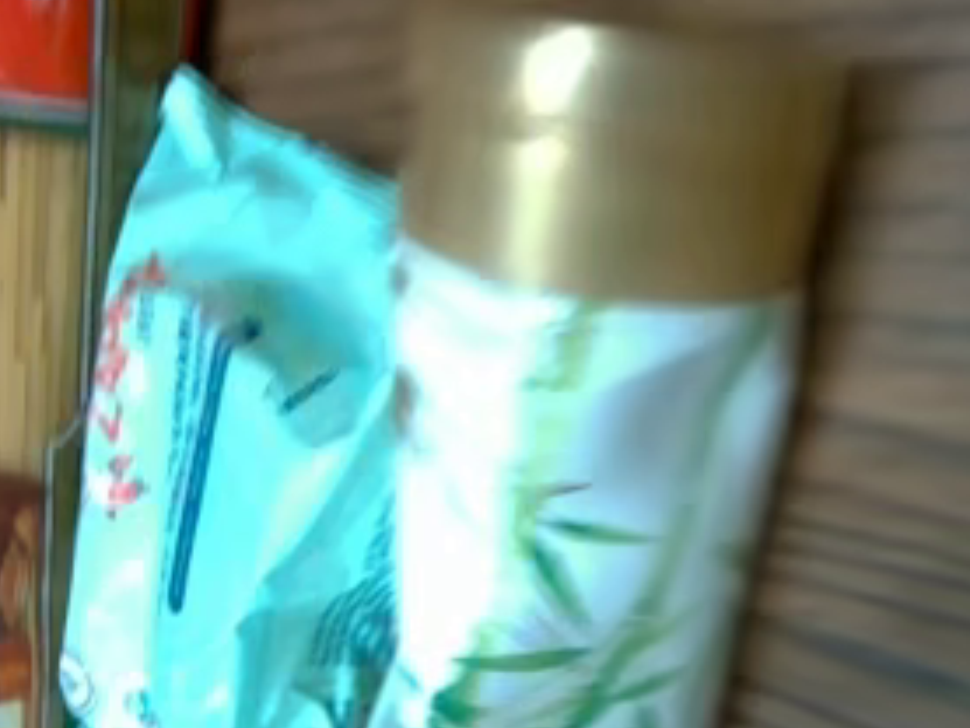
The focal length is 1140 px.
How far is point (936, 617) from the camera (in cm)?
14.6
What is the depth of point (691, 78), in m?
0.11
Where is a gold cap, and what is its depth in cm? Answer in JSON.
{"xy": [618, 152], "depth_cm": 11.2}
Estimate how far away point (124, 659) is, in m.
0.19
